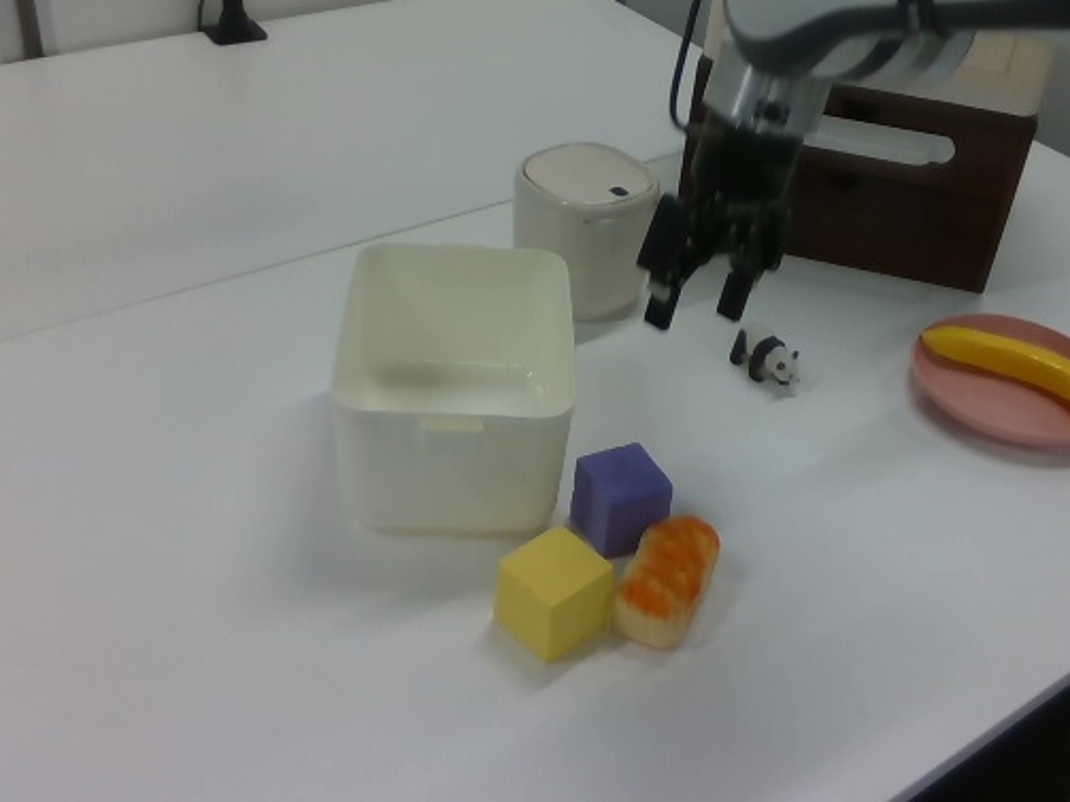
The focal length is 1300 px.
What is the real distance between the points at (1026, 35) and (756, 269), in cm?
36.0
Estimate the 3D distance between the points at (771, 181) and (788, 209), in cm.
8.1
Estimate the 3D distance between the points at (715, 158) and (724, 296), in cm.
14.5
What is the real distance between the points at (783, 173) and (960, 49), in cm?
15.8
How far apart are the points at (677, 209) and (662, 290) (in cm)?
6.6
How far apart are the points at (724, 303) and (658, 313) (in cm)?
9.9
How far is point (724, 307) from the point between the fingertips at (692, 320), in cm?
4.4
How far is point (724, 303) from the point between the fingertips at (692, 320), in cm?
4.5
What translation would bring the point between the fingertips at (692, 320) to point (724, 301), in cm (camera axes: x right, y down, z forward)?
2.8, -1.5, 3.2
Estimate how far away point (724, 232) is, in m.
0.961
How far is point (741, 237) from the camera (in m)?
0.992
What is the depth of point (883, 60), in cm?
82.1
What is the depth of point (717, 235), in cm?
95.9
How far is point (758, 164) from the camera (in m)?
0.935
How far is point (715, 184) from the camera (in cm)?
94.6
